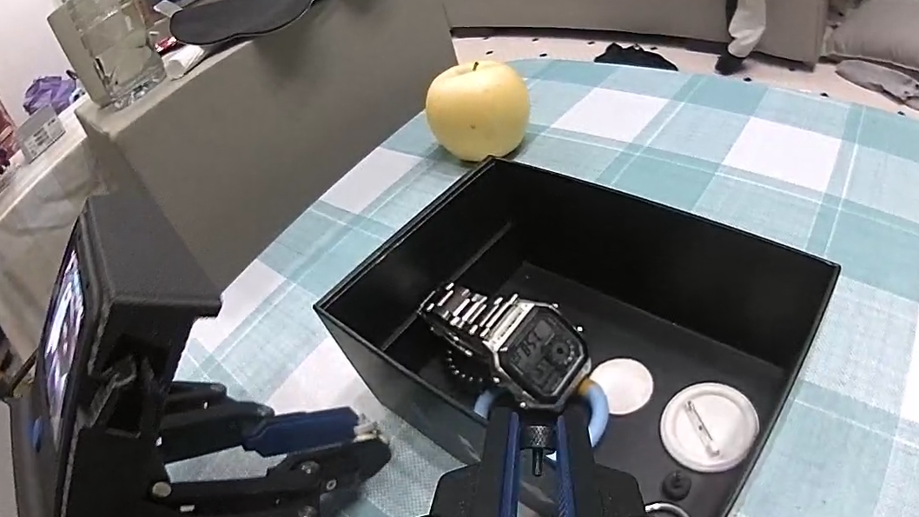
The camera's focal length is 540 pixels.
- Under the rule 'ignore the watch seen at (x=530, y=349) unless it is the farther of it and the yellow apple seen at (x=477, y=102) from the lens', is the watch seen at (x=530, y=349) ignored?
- Yes.
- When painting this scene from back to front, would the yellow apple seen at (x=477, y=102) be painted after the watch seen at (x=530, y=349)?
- No.
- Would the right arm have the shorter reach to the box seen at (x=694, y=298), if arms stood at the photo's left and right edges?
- Yes.
